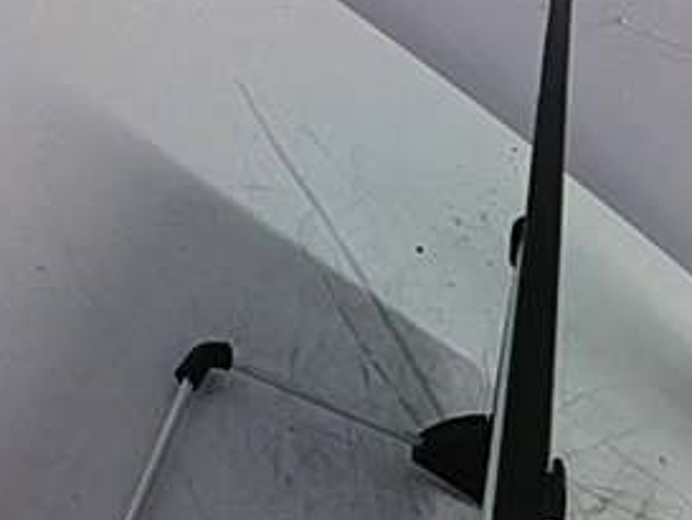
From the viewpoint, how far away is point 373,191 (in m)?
0.489

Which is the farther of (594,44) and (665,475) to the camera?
(594,44)

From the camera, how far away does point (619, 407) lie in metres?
0.462

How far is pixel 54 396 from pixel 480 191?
32.8 centimetres

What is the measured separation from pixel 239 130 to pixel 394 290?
123 mm

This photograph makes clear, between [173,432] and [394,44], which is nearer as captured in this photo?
[173,432]

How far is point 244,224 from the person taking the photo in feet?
1.359

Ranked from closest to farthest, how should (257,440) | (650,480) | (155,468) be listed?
(155,468) → (257,440) → (650,480)

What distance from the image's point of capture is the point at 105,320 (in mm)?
335

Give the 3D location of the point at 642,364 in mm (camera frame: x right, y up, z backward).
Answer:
(182, -63, -505)

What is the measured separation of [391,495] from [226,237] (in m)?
0.143

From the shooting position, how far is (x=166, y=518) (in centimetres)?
28.7

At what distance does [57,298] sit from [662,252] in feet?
1.530

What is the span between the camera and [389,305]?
1.391 feet

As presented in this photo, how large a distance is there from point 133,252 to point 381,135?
0.713 ft

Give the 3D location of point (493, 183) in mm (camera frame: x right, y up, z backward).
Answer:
(97, 51, -566)

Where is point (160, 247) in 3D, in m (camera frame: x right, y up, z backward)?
(-0.082, 0.006, -0.377)

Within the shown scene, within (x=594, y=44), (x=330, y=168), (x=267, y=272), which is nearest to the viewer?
(x=267, y=272)

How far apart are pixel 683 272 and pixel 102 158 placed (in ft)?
1.450

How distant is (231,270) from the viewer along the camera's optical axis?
389 millimetres

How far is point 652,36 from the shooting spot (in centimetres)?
59.8

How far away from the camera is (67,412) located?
0.976 ft

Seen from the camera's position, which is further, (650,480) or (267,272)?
(650,480)
